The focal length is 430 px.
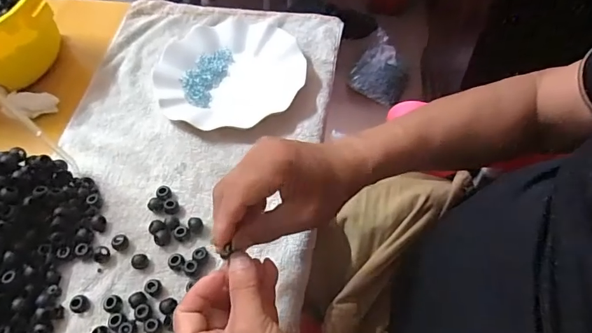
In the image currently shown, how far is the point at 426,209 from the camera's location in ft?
1.565

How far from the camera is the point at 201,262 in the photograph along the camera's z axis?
40.7 cm

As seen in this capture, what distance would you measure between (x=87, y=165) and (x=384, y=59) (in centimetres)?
83.2

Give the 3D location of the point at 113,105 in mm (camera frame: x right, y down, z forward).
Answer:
(-224, -75, 532)

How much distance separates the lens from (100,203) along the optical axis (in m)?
0.451

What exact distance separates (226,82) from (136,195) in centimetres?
17.6

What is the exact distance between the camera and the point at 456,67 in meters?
1.064

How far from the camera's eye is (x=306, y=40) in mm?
592

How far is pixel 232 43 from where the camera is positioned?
1.944 ft

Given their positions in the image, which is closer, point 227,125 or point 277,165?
point 277,165

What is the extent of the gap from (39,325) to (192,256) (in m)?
0.140

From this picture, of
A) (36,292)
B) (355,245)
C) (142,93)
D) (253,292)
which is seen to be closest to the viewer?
(253,292)

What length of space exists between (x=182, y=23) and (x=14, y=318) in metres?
0.413

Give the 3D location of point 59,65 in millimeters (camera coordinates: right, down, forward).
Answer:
(-341, -146, 625)

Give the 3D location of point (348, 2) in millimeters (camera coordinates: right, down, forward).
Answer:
(184, -576, 1523)

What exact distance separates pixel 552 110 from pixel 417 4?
3.996 ft

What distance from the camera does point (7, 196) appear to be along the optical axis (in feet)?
1.326

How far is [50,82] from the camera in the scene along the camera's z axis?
619 mm

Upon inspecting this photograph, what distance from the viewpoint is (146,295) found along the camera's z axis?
390 millimetres

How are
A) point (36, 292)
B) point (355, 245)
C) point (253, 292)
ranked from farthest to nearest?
point (355, 245) → point (36, 292) → point (253, 292)

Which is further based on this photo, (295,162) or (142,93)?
(142,93)

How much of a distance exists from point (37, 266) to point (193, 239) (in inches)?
5.50

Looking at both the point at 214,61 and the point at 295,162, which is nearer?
the point at 295,162
